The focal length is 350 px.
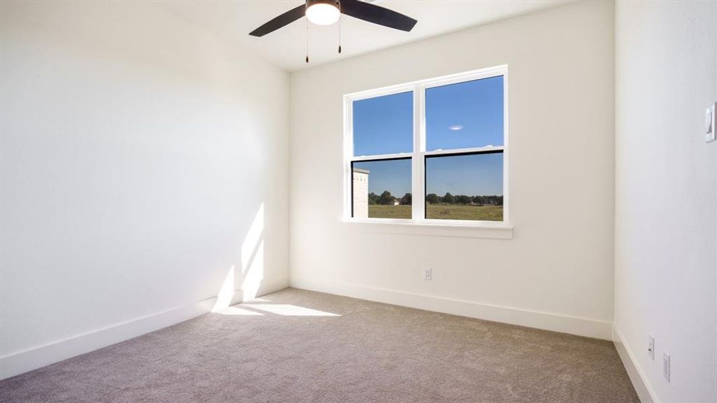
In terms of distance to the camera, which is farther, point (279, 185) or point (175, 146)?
point (279, 185)

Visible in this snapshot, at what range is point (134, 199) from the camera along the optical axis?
2896mm

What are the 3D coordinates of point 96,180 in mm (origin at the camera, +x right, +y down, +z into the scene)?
(-1986, -160, 2658)

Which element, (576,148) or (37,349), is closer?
(37,349)

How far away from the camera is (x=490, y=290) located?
332cm

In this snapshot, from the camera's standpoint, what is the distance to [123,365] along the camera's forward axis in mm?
2395

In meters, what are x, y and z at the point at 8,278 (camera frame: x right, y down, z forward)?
(-2.22, 0.49, 2.23)

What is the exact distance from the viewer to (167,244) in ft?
10.4

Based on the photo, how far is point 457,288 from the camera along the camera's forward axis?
348 centimetres

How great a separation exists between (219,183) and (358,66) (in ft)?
6.75

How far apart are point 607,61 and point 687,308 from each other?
2.24 metres

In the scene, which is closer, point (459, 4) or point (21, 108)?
point (21, 108)

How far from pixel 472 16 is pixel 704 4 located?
2189 mm

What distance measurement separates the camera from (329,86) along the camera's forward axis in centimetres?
431

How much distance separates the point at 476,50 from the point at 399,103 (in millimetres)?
969

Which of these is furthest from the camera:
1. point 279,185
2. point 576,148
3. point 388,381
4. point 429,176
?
point 279,185

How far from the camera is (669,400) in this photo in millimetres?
1579

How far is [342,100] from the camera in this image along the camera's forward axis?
4.22 meters

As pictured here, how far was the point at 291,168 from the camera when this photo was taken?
15.1ft

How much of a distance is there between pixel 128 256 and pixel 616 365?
371cm

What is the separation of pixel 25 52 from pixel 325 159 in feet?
9.00

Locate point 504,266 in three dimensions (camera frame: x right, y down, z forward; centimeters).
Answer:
(136, 60, 325)

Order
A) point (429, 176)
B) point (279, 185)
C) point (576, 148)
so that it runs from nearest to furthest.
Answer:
point (576, 148) < point (429, 176) < point (279, 185)
